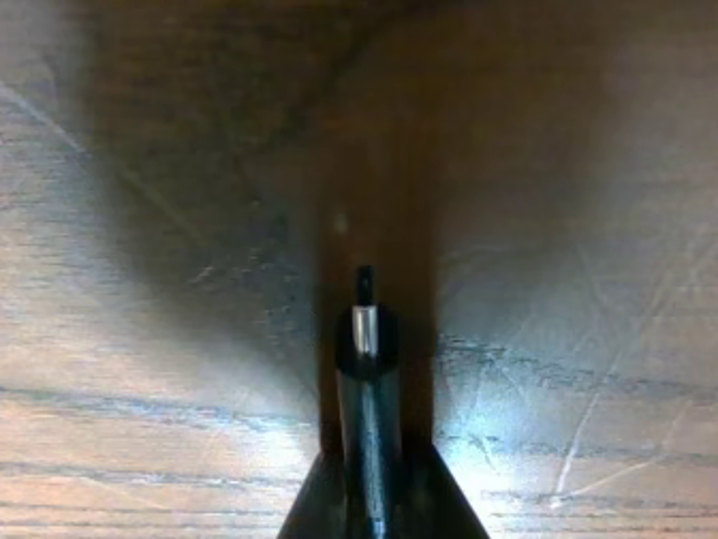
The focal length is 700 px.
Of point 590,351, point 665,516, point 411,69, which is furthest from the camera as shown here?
point 665,516

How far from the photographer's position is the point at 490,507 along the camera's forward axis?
4.01 inches

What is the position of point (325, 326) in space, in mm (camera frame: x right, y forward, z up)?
(-4, 80, -6)

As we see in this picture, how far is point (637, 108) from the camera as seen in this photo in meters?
0.062

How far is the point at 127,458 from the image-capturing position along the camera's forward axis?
96 millimetres

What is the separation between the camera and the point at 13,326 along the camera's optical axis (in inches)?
3.17

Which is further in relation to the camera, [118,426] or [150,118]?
[118,426]

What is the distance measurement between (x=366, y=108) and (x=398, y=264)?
0.060 ft

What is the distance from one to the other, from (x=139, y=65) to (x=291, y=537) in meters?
0.050

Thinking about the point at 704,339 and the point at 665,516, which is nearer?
the point at 704,339

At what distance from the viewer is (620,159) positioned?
0.214 feet

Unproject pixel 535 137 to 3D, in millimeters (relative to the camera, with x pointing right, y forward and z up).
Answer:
(16, 64, 12)

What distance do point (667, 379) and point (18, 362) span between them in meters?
0.079

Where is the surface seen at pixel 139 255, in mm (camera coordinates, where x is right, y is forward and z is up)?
(-23, 74, 2)

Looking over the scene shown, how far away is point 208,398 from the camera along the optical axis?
88 mm

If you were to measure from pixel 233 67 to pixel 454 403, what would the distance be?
0.050 meters

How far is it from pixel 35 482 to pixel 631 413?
0.083m

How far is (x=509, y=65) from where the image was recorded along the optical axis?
0.060m

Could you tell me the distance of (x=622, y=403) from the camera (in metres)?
0.087

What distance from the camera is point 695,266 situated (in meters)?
0.073

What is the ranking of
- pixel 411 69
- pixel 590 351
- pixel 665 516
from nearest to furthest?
pixel 411 69
pixel 590 351
pixel 665 516

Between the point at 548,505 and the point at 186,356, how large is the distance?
57mm
